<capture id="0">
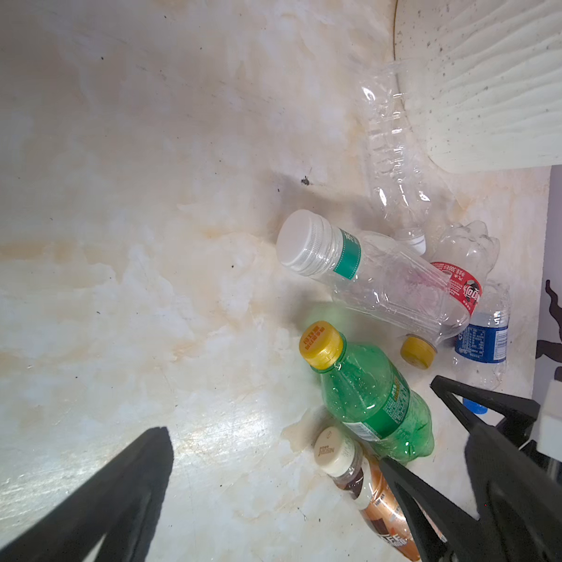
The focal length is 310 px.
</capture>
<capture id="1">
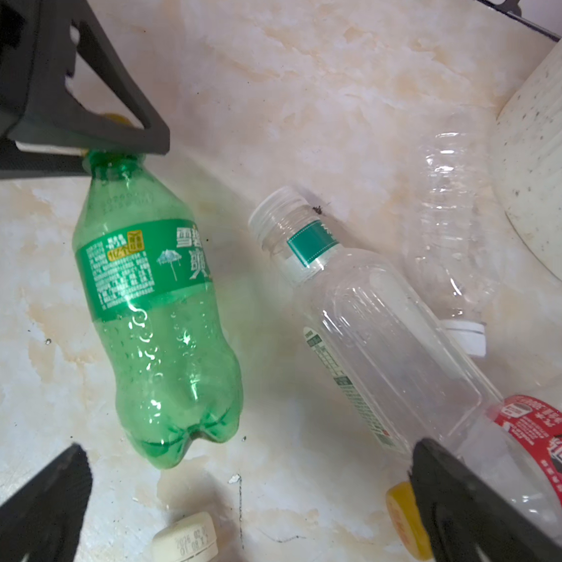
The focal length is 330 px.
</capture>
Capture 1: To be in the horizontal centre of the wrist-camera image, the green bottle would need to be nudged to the right.
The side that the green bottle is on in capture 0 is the right.
